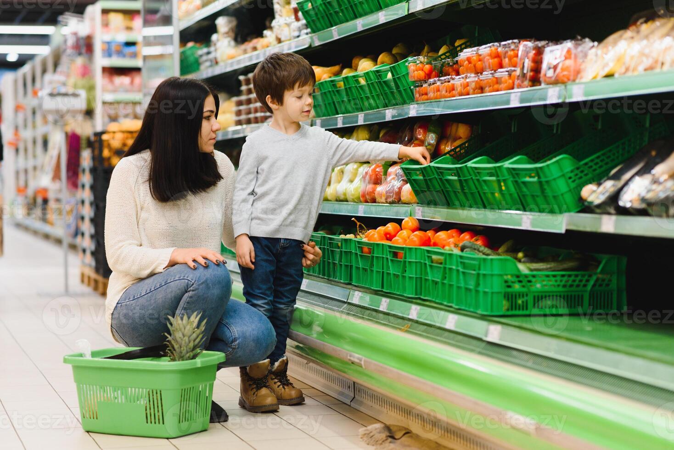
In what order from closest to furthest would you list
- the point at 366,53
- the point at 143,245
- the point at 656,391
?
the point at 656,391 → the point at 143,245 → the point at 366,53

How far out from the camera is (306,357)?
3350 mm

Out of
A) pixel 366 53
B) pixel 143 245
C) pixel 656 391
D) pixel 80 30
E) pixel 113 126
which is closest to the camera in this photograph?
pixel 656 391

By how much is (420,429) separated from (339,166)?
1.38 m

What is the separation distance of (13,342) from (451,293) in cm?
306

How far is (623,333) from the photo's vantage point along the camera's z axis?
223cm

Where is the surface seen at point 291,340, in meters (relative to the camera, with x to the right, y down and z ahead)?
(-0.21, 0.52, 3.49)

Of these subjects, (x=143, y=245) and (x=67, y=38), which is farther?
(x=67, y=38)

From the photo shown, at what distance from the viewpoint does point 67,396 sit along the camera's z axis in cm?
330

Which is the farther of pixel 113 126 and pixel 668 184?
pixel 113 126

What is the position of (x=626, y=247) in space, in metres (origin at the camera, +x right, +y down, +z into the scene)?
(1.02, 0.08, 2.74)

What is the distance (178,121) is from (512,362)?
1.46m

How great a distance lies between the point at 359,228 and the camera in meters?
3.99

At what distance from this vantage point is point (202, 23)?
5.47 metres

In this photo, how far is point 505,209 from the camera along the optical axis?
8.13ft

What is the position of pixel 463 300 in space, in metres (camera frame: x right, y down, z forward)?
(0.41, 0.24, 2.50)

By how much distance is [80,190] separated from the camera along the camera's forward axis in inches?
282

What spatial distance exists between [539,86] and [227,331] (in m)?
1.39

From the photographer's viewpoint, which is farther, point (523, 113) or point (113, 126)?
point (113, 126)

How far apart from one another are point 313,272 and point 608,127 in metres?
1.50

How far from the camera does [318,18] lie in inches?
144

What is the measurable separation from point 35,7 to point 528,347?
1456cm

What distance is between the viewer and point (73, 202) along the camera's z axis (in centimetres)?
1030
